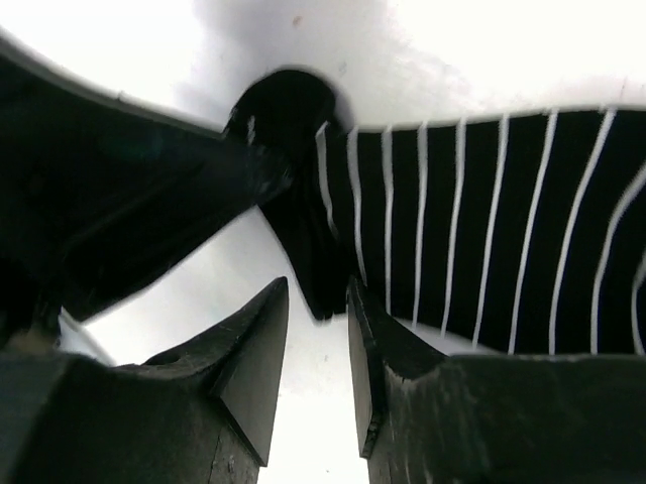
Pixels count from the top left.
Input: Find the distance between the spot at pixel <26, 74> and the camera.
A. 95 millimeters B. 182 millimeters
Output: A
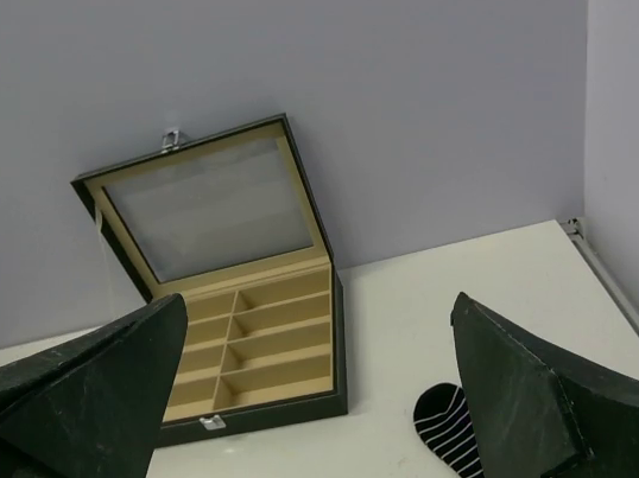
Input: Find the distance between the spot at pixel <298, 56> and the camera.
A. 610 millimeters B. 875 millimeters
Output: A
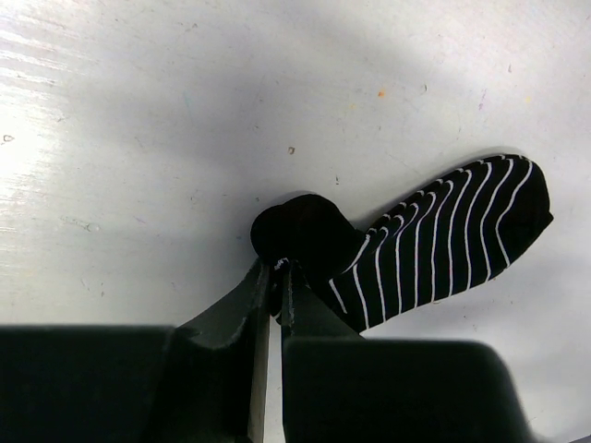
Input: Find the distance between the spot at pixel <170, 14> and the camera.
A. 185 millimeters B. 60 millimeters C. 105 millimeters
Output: C
